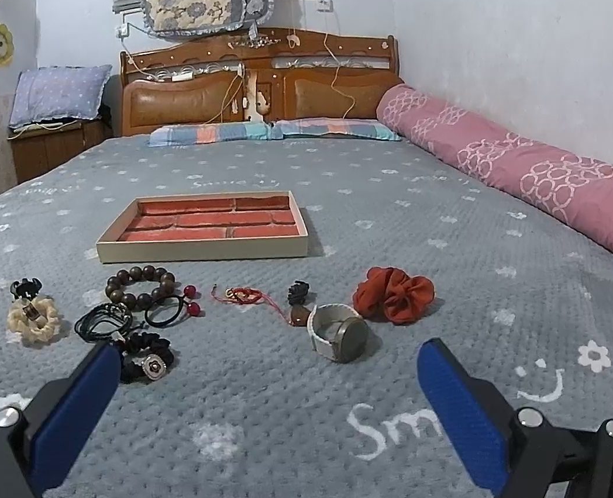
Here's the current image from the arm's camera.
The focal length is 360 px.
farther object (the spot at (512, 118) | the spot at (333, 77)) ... the spot at (333, 77)
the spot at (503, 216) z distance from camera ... 711 mm
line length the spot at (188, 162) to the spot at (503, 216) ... 1047 mm
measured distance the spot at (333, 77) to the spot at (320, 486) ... 2190 mm
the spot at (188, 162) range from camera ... 1241 mm
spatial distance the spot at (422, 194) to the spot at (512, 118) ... 667 mm
